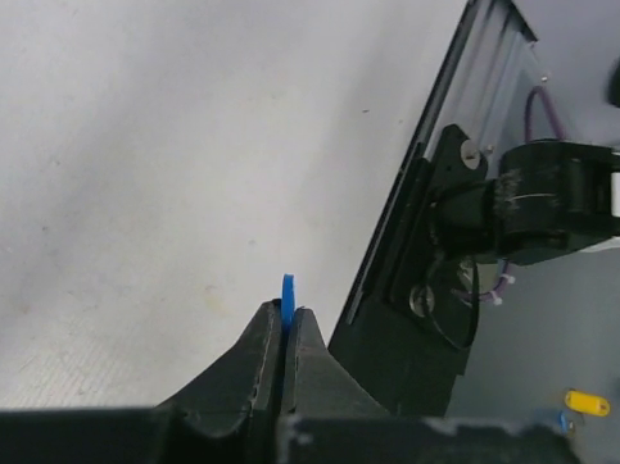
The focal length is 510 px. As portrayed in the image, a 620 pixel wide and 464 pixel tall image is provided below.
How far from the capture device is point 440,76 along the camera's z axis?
506 millimetres

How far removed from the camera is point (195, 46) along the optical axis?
1.118 ft

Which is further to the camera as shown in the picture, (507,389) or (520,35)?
(520,35)

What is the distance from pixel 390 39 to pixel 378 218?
0.549 ft

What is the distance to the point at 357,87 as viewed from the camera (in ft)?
1.407

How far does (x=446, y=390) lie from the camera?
45.2 centimetres

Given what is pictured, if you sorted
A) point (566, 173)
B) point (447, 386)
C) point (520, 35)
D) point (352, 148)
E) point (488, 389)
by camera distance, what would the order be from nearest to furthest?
point (566, 173), point (352, 148), point (447, 386), point (488, 389), point (520, 35)

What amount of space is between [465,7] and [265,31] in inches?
12.07

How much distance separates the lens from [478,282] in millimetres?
490

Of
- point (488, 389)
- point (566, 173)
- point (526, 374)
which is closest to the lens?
point (566, 173)

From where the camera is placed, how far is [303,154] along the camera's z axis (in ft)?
1.264

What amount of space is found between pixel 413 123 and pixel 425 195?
0.069 metres

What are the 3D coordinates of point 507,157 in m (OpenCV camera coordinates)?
(0.148, -0.056, 0.381)

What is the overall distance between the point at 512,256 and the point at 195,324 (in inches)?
9.60

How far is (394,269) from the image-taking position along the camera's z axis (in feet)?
1.388

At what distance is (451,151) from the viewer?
0.481 metres

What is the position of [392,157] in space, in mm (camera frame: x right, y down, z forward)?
(72, -65, 446)

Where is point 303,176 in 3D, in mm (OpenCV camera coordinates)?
(-5, -42, 383)

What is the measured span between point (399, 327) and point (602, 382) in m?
0.398

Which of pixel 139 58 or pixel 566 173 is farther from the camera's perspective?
pixel 566 173

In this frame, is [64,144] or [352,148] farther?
[352,148]

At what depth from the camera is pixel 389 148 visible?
44.5 cm

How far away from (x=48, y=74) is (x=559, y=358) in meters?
0.584
